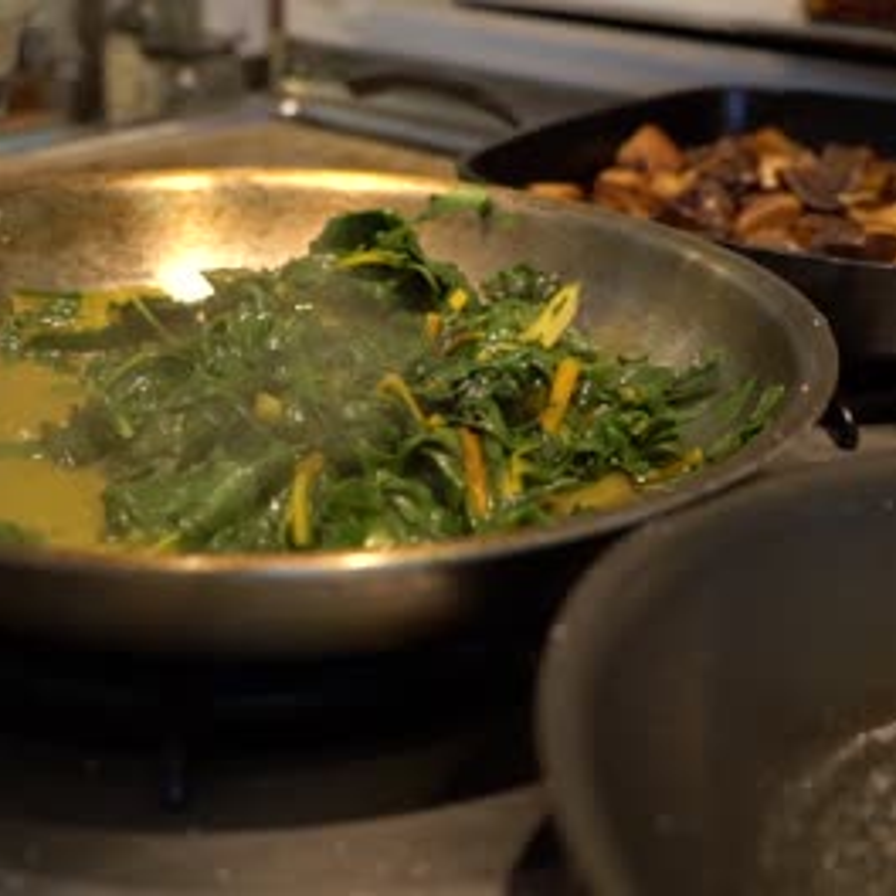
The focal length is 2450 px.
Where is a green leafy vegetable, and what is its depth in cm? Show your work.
Location: (381, 405)
Endpoints: (28, 446), (775, 392)
Span in pixels = sqrt((775 - 28)^2 + (446 - 392)^2) = 749 px
True span ≈ 20.5 cm
Distance from the camera = focal length * true span / span in pixels = 2450 * 20.5 / 749 = 67.1 cm
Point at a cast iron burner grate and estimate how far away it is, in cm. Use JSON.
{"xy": [205, 700], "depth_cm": 55.2}
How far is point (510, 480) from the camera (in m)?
0.64
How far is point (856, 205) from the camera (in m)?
0.81
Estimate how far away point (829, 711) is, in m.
0.56
